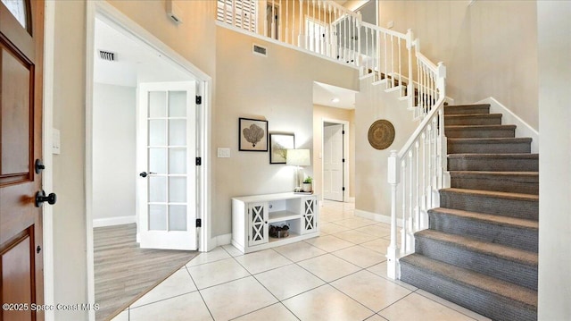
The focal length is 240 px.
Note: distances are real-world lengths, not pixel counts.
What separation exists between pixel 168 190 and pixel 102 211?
1930 millimetres

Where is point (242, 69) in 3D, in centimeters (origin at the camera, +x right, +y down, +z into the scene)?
(-59, -124, 320)

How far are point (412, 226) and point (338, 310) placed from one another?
3.76 feet

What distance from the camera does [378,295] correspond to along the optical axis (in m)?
1.90

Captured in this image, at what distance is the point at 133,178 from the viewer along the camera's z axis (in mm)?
4094

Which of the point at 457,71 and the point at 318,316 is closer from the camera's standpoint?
the point at 318,316

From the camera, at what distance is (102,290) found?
6.51 ft

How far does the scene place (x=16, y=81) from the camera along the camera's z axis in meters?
0.84

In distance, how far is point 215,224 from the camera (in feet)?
9.74

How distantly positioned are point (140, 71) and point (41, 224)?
2.43 metres

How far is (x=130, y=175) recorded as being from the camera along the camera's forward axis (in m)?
4.08

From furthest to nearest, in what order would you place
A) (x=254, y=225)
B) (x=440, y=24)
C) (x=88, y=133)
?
(x=440, y=24) > (x=254, y=225) > (x=88, y=133)

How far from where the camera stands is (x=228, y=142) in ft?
10.1

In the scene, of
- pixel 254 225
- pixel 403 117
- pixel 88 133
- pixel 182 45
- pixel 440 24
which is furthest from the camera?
pixel 440 24

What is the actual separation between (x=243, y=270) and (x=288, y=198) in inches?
43.8

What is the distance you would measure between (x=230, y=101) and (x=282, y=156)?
1.06 meters

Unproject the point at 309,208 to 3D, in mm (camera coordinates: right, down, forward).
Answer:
(334, 680, 3318)

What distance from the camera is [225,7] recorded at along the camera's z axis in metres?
3.16

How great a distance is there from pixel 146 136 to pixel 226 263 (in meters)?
1.83

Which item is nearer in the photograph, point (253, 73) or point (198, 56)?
point (198, 56)

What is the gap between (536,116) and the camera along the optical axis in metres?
3.26

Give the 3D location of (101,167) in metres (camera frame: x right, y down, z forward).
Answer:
(-3.09, 0.12, 3.94)

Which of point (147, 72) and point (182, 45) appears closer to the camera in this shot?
point (182, 45)
